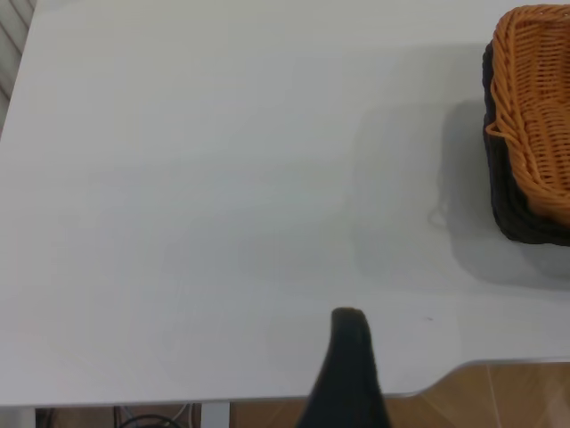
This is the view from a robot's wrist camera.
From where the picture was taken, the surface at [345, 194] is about 54 cm away.
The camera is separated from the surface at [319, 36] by 63 cm.
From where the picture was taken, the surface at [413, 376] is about 46 cm away.
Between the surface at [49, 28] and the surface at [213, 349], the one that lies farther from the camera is the surface at [49, 28].
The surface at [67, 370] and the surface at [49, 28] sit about 40 cm from each other.
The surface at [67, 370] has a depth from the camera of 47 cm.
